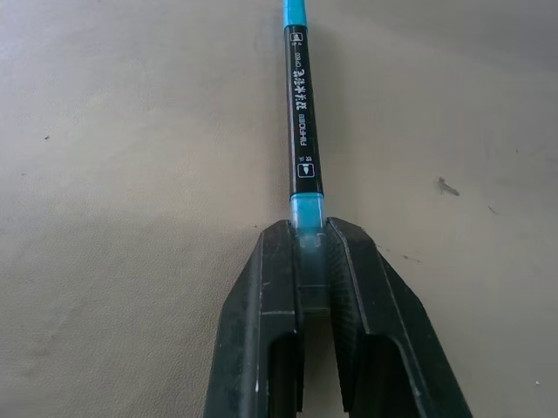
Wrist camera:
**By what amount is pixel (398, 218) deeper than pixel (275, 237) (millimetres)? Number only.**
26

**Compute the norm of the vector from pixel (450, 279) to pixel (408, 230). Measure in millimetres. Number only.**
19

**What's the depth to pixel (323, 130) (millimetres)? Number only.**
121

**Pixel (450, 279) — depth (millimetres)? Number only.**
100

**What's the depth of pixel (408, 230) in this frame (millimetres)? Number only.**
107

